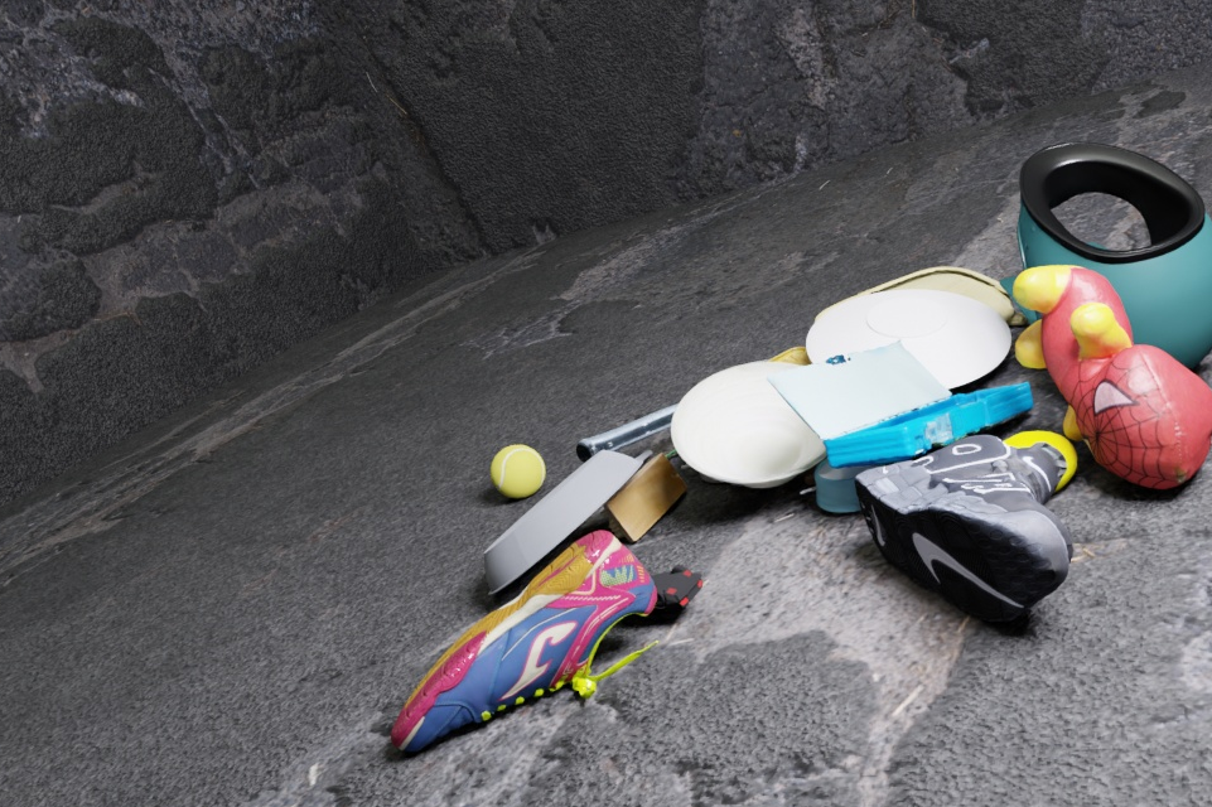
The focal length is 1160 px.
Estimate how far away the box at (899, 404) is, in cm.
110.3
